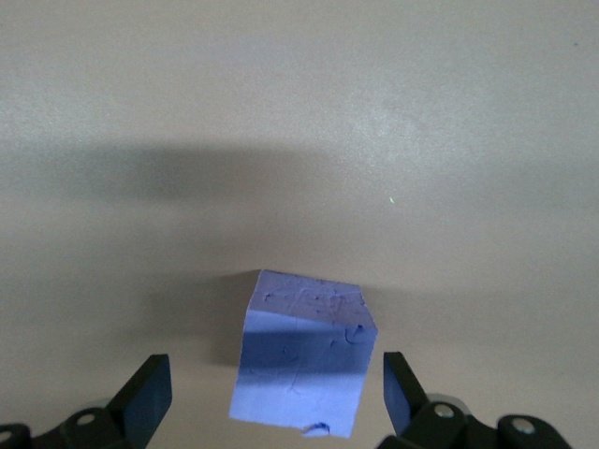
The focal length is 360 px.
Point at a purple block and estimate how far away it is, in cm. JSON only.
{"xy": [311, 331], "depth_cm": 16.5}
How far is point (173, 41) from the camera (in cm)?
19.2
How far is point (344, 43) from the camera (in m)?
0.192
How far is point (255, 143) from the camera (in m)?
0.203
